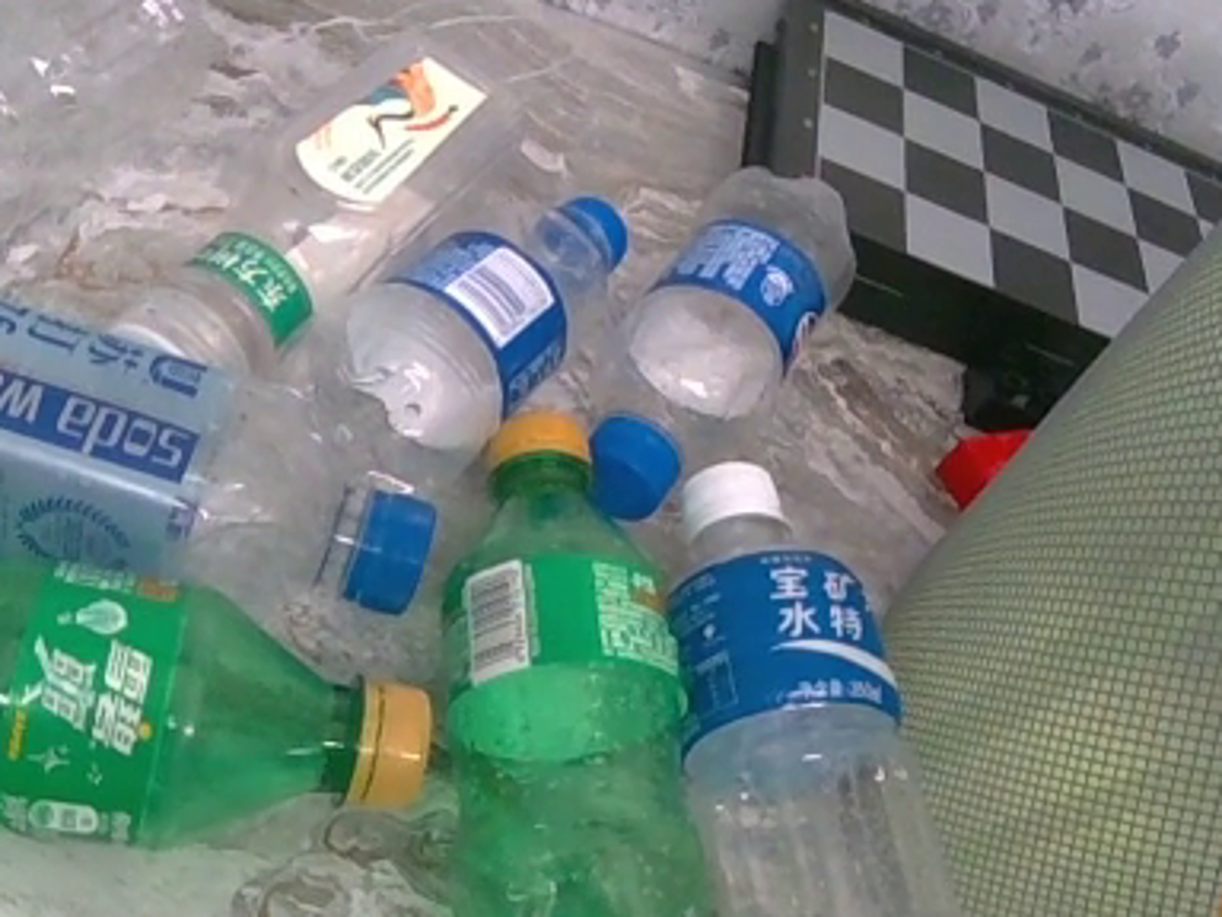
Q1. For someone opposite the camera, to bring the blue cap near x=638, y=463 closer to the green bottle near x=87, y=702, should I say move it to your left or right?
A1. Right

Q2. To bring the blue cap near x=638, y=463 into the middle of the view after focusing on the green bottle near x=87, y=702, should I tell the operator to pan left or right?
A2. Right

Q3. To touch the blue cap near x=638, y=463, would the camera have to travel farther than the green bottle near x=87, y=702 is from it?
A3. Yes

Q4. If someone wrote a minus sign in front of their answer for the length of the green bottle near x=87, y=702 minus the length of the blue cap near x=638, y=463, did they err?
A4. Yes

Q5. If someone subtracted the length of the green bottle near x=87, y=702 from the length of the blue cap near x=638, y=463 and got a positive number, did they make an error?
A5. Yes

